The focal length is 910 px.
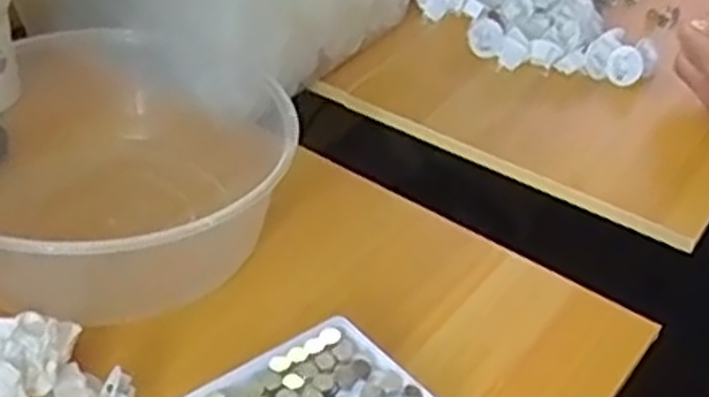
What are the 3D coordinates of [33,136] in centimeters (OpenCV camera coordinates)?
(-23.4, -4.5, 66.4)

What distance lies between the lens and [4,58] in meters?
0.678

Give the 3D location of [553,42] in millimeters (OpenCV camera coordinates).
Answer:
(172, -134, 797)

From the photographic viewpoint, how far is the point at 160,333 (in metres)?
0.549

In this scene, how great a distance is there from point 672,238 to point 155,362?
0.377 meters

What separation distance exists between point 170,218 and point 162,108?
0.104 meters

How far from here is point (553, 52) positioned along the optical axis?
31.30 inches

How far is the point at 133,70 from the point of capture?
0.679 m

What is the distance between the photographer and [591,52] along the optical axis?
79.4 centimetres

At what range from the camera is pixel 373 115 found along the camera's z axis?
75.9 cm

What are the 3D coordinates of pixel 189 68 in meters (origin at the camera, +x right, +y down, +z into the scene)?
(-0.126, -0.098, 0.698)

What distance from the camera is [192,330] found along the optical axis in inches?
22.00

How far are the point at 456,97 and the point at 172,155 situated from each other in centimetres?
27.1

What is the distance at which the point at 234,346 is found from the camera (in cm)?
56.8

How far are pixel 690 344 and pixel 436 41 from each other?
350 millimetres

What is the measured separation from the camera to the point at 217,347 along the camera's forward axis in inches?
22.19

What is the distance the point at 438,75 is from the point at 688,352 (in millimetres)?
323
